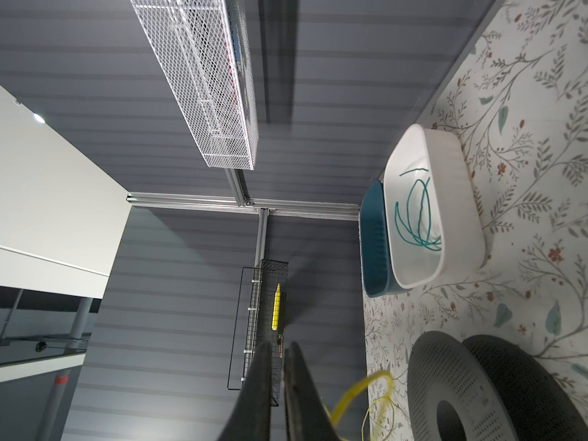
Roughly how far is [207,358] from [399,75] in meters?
0.910

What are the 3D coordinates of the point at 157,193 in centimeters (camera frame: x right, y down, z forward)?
(-55.8, -10.5, 97.3)

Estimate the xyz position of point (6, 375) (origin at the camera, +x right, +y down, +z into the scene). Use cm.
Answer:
(-187.5, 94.3, 150.4)

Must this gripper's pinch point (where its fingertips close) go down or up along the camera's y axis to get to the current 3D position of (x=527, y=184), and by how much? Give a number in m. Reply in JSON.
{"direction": "up", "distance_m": 0.087}

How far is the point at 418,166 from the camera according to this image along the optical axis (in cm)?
48.1

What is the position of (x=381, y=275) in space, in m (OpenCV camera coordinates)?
(0.217, 0.129, 0.643)

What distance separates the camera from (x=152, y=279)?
2.918 feet

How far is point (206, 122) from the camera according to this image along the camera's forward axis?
1.371 feet

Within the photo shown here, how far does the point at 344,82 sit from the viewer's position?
499 mm

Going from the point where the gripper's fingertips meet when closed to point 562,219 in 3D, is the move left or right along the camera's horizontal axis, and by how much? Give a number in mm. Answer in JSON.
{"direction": "right", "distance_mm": 266}

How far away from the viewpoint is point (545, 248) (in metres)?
0.272

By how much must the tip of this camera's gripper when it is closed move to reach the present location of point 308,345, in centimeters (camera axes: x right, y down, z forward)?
(5.2, 34.6, 75.4)

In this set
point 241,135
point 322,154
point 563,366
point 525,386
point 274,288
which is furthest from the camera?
point 274,288

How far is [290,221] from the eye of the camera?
3.274 feet

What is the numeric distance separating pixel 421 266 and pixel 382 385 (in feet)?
1.238

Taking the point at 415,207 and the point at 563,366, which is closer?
the point at 563,366

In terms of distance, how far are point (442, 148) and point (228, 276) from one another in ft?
2.500

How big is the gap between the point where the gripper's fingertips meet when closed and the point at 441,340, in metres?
0.310

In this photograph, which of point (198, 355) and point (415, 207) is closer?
point (415, 207)

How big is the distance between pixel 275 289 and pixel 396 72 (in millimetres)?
693

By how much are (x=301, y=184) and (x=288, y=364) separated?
809mm

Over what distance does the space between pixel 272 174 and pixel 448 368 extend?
654mm

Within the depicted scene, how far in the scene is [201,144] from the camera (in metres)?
0.472

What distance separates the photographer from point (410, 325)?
0.536 metres

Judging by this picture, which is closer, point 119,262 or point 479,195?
point 479,195

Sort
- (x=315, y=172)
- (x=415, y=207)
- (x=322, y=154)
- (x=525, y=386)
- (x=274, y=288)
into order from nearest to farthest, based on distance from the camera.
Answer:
(x=525, y=386), (x=415, y=207), (x=322, y=154), (x=315, y=172), (x=274, y=288)

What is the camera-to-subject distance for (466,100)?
0.396 m
